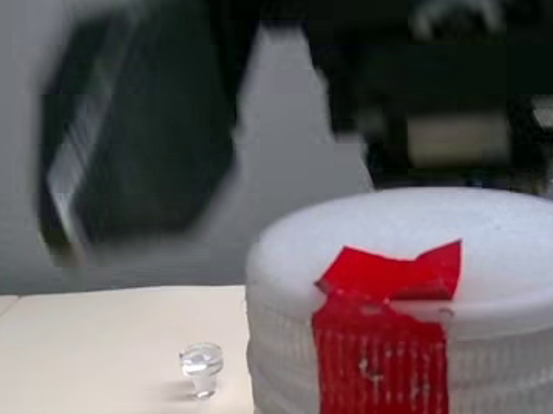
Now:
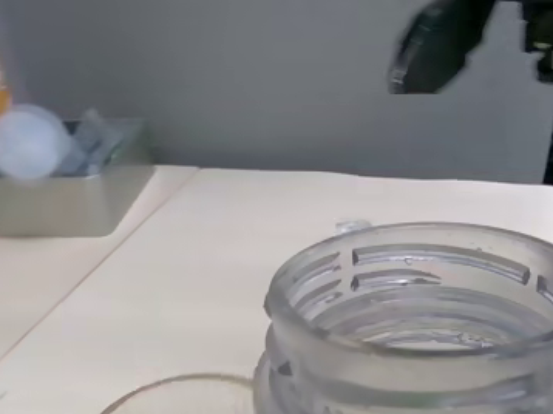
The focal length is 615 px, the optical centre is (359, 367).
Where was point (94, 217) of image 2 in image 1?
out of view
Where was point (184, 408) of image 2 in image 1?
out of view
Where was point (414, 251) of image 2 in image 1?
moved
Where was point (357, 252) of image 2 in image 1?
moved
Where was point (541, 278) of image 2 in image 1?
moved
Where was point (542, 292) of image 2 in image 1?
moved
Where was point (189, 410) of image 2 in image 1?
out of view
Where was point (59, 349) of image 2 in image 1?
out of view
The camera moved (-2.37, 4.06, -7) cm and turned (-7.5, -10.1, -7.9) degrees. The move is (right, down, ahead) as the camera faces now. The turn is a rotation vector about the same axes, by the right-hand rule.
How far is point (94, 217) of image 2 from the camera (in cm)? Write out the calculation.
In image 1: out of view, so can't triangulate
Estimated depth ≈ 52.5 cm
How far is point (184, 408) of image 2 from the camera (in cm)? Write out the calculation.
In image 1: out of view, so can't triangulate
Estimated depth ≈ 22.2 cm
